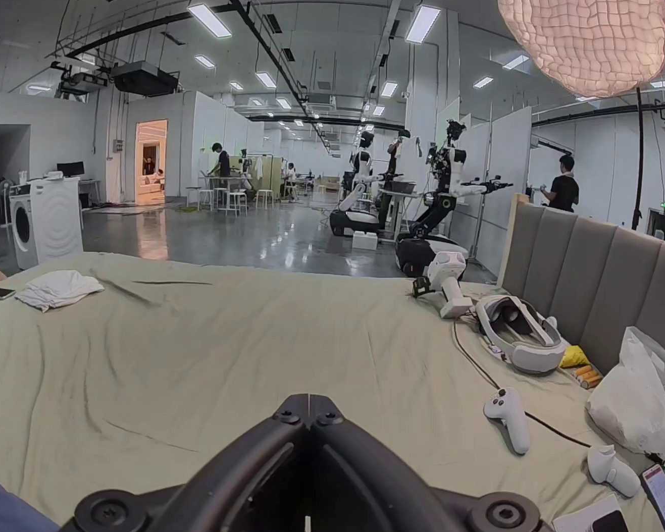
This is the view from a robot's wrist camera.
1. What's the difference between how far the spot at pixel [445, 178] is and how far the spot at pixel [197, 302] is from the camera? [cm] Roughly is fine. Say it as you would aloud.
one hundred seventy-six centimetres
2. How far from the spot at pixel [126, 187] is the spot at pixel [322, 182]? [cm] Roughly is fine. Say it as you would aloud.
five hundred eleven centimetres
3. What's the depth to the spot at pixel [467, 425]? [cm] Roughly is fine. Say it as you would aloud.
thirty-nine centimetres
